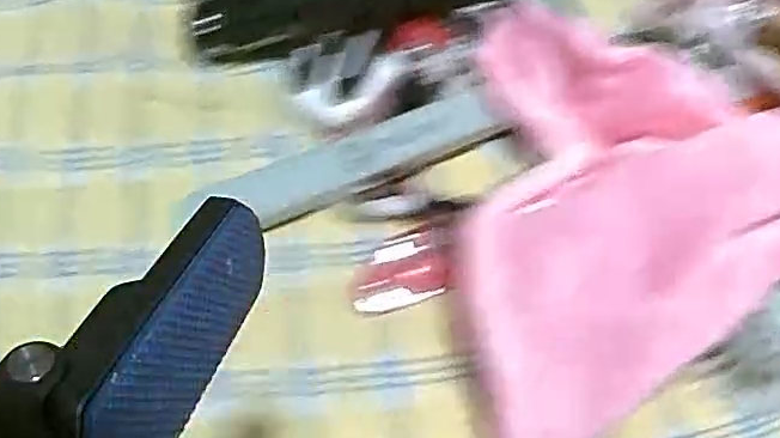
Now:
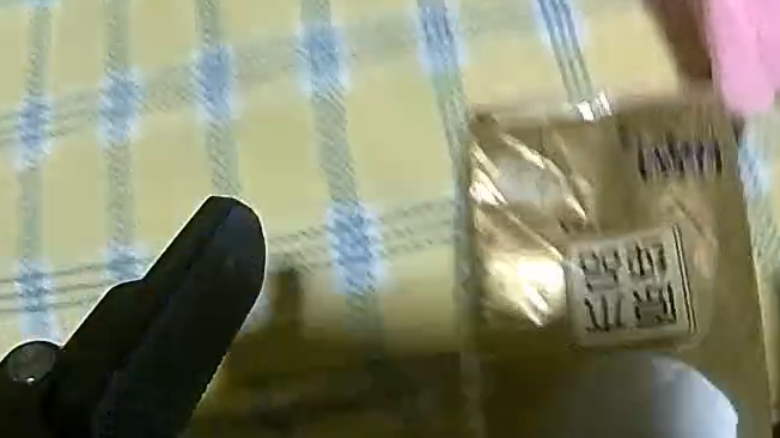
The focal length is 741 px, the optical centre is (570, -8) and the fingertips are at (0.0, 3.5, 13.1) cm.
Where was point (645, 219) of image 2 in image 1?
out of view
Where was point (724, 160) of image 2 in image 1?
out of view
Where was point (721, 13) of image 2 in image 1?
[505, 411]
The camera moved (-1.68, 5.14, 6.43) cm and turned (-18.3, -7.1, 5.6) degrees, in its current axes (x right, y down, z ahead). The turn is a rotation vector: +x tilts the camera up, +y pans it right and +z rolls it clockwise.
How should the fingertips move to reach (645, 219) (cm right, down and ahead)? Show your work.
Same point in image 1: out of view, so can't triangulate
Depth ≈ 13.0 cm
Right of the camera = (x - centre x) * depth / focal length = (645 - 570) * 13.0 / 741 = 1.3 cm
Down from the camera = (y - centre y) * depth / focal length = (219 - (-8)) * 13.0 / 741 = 4.0 cm
Offset = (right, down, depth) - fingertips = (1.3, 4.0, 13.0) - (0.0, 3.5, 13.1) = (1.3, 0.5, -0.1) cm
Between the fingers? yes
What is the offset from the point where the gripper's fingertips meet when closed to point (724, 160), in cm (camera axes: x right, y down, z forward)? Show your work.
Same point in image 1: out of view, so can't triangulate
Depth ≈ 13.9 cm
Right of the camera ≈ 3.0 cm
Down from the camera ≈ 3.3 cm
Offset = (right, down, depth) - fingertips = (3.0, 3.3, 13.9) - (0.0, 3.5, 13.1) = (3.0, -0.2, 0.8) cm
Between the fingers? maybe
